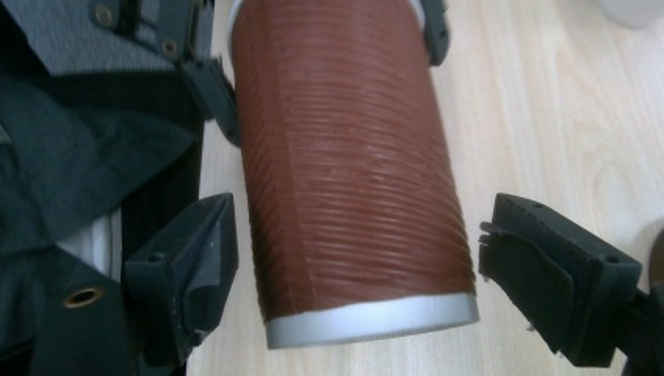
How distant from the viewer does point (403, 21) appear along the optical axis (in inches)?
3.99

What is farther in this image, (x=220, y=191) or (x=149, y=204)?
(x=149, y=204)

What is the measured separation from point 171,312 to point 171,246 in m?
0.013

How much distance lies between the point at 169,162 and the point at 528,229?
0.928ft

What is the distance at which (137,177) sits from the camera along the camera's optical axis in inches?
10.95

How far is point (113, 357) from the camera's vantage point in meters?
0.049

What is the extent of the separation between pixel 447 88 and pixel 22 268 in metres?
0.312

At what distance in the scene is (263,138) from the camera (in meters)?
0.098

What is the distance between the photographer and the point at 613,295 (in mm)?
64

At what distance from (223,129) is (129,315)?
0.291 ft

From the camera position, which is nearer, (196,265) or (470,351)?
(196,265)

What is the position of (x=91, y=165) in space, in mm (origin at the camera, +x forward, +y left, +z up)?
(275, 195, 18)

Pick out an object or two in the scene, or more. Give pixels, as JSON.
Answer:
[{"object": "cup", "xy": [345, 157]}]

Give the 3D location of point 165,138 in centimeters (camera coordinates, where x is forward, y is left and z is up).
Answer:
(30.3, 14.8, 4.4)

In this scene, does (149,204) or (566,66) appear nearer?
(566,66)

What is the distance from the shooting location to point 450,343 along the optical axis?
7.12 inches

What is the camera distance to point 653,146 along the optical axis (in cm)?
23.2

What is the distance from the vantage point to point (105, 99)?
1.170ft
